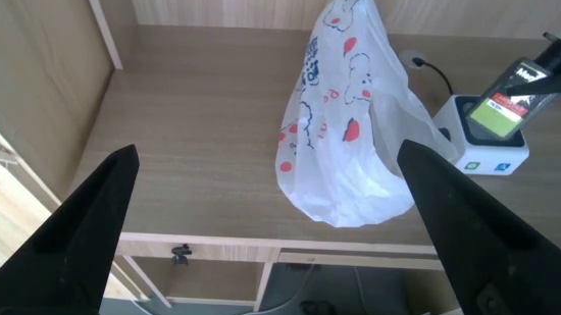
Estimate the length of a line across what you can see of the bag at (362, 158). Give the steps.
Actual size ≈ 25.2 cm
Edges: (305, 55), (394, 216)
Size in pixels = √((394 - 305)² + (216 - 55)²) = 184 px
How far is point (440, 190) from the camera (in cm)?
10.4
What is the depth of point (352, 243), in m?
0.43
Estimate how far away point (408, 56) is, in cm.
64.3
